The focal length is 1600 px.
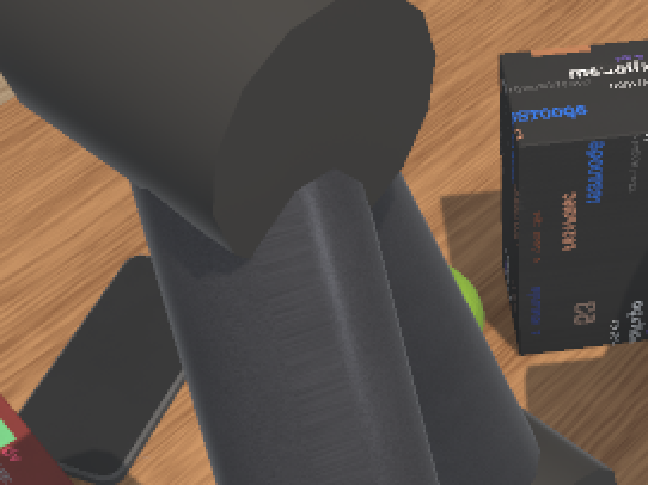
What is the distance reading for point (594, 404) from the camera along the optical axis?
0.832 meters

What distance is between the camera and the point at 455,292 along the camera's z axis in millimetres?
524

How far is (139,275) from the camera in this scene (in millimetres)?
912

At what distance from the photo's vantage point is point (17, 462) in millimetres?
753

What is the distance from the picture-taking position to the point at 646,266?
0.811 metres

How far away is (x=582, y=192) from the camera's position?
76.8cm

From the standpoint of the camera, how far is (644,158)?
2.472ft
